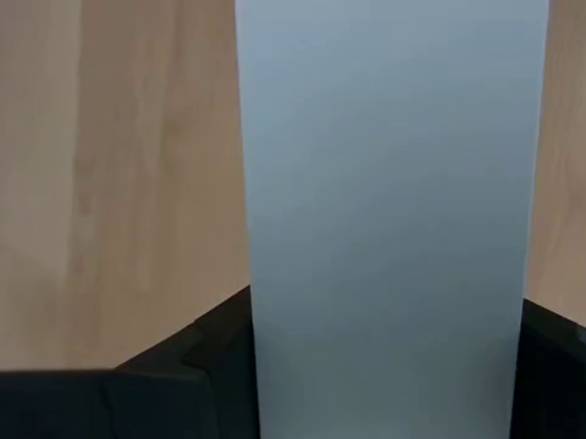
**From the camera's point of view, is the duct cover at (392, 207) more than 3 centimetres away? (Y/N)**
Y

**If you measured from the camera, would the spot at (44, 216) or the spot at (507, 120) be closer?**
The spot at (507, 120)

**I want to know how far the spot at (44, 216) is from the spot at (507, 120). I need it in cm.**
About 19.9 centimetres

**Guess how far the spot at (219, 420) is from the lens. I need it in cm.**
About 6.4 centimetres

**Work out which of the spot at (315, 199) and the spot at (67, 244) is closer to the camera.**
The spot at (315, 199)

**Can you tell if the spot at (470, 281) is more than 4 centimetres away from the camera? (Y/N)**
Y

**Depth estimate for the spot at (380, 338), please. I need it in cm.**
About 7.1 centimetres

